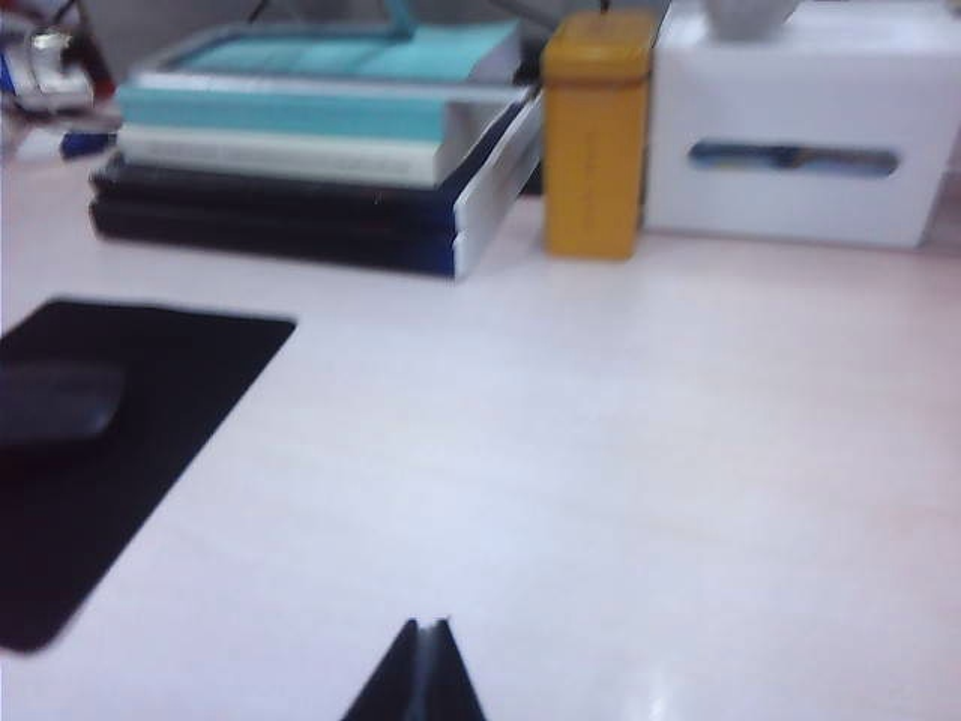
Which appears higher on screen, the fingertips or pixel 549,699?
The fingertips are higher in the photo.
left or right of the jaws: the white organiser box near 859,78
Right, judging by the image.
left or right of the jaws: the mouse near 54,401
Left, judging by the image.
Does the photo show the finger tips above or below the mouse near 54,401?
In the photo, the finger tips are below the mouse near 54,401.
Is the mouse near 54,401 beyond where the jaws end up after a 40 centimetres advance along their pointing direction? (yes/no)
no
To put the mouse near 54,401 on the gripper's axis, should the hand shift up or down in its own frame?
It's down in the gripper's frame.
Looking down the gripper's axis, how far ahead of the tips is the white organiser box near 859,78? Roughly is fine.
35 centimetres forward.
